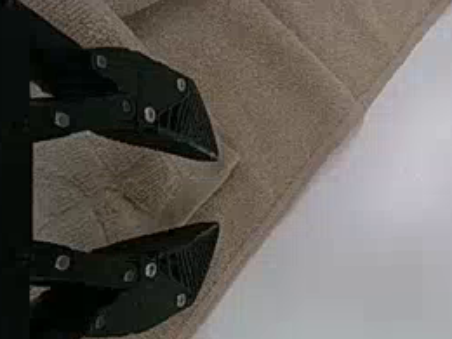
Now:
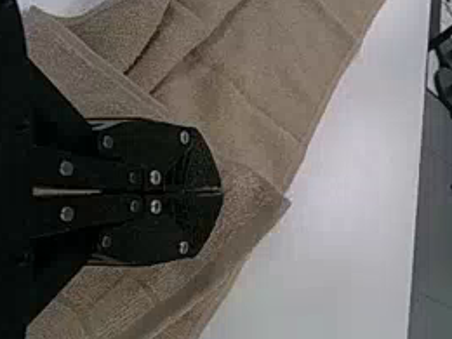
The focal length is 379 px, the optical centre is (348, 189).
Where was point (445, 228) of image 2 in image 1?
out of view
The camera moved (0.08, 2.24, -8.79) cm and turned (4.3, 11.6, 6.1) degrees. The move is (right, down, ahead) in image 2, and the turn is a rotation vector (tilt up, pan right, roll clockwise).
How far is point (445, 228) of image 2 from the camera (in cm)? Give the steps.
Same point in image 1: out of view, so can't triangulate
Depth by eye ~ 189.0 cm
